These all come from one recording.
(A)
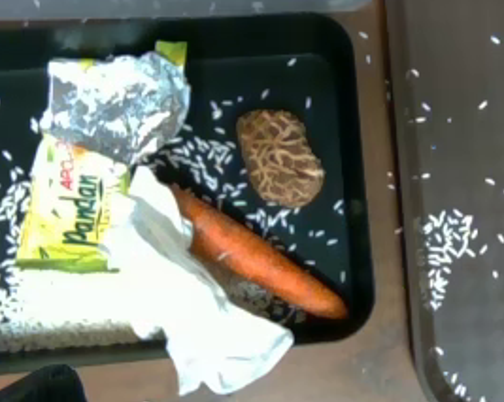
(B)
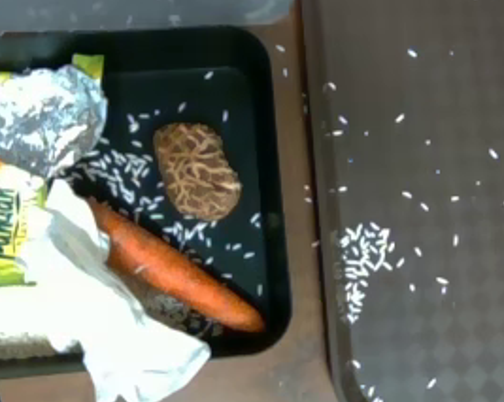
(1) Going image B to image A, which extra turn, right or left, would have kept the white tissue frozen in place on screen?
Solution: Right.
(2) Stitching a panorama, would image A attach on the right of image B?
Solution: No.
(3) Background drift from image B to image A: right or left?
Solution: Right.
